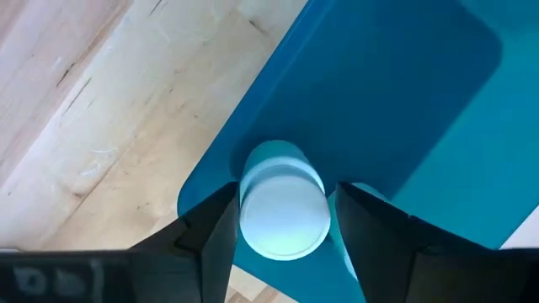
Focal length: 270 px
- What lateral correction lines the TCP up with the round cap? Give it in millimeters.
= 5 to the left
